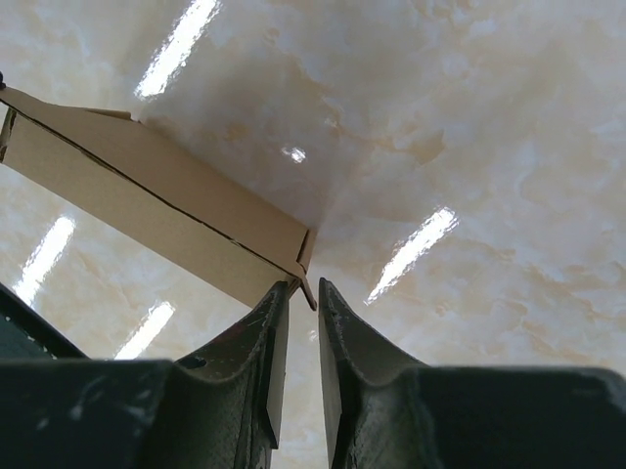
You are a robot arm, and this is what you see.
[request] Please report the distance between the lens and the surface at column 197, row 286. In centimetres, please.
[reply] 26.1 centimetres
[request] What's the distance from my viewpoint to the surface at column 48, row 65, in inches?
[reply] 9.3 inches
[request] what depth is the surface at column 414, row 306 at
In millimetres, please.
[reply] 241 millimetres
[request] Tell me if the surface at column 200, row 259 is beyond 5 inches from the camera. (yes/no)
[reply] yes
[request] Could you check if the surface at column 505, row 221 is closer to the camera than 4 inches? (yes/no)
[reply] no
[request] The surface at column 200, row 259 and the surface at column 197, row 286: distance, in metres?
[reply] 0.110 metres
